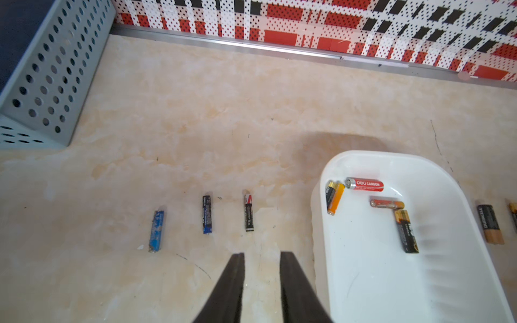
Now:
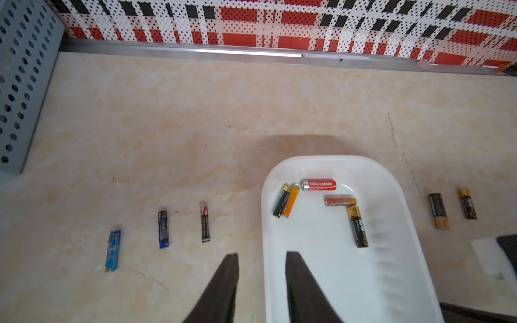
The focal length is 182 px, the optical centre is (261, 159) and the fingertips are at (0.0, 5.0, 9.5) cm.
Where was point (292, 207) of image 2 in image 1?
[338, 205]
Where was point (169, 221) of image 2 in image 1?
[212, 206]
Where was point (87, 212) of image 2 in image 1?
[131, 190]
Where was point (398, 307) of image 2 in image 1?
[454, 320]
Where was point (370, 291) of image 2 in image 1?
[420, 300]
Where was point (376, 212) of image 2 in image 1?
[426, 218]
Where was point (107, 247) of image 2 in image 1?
[151, 227]
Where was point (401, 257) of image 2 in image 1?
[461, 266]
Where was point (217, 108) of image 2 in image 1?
[260, 100]
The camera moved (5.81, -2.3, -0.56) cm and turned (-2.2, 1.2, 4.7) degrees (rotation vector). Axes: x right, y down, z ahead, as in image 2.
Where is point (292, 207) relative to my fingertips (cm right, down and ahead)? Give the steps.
Same point in image 1: (338, 205)
Lens distortion: small
With the camera's turn undone = (338, 205) rotated by (2.2, -1.2, -4.7) degrees = (336, 191)
Shift in x = 336 − 292 = 44 px
Pixels from centre = 336 − 261 = 75 px
Depth = (focal length × move right − pixels from centre × move ahead) / shift = (182 × 5.81 − 75 × (-0.56)) / 44 = (1057.42 − (-42)) / 44 = 1099.42 / 44 = 25.0 cm
Right of the camera ≈ 4.4 cm
Down from the camera ≈ 6.2 cm
From the fingertips = (right, down, depth) − fingertips = (4.4, 6.2, 25.0) − (0.0, 5.0, 9.5) = (4.4, 1.2, 15.5) cm
Between the fingers? no
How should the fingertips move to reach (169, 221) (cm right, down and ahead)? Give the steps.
Same point in image 1: (212, 206)
Lens distortion: small
With the camera's turn undone = (212, 206) rotated by (2.2, -1.2, -4.7) degrees = (212, 203)
Shift in x = 212 − 169 = 43 px
Pixels from centre = 212 − 261 = -49 px
Depth = (focal length × move right − pixels from centre × move ahead) / shift = (182 × 5.81 − (-49) × (-0.56)) / 43 = (1057.42 − 27.44) / 43 = 1029.98 / 43 = 24.0 cm
Right of the camera ≈ -12.1 cm
Down from the camera ≈ 7.6 cm
From the fingertips = (right, down, depth) − fingertips = (-12.1, 7.6, 24.0) − (0.0, 5.0, 9.5) = (-12.1, 2.6, 14.5) cm
Between the fingers? no
